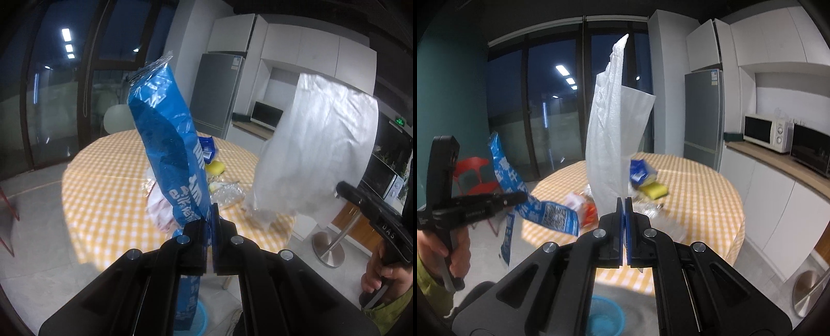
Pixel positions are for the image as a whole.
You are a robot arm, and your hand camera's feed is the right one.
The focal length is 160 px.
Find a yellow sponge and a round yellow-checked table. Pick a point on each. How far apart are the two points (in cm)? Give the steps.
Yellow sponge: pixel (654, 189), depth ≈ 46.0 cm
Round yellow-checked table: pixel (701, 194), depth ≈ 45.9 cm
Offset across the image ≈ 15.8 cm
Depth offset = 46.0 − 45.9 = 0.1 cm
Distance = √(offset across the image² + depth offset²) = √(15.8² + 0.1²) = 15.8 cm
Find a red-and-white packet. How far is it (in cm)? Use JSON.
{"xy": [582, 206], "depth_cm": 32.8}
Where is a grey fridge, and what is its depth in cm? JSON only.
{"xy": [703, 116], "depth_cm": 131.2}
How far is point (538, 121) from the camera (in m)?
1.987
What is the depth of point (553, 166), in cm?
225.5
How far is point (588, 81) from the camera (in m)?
1.870
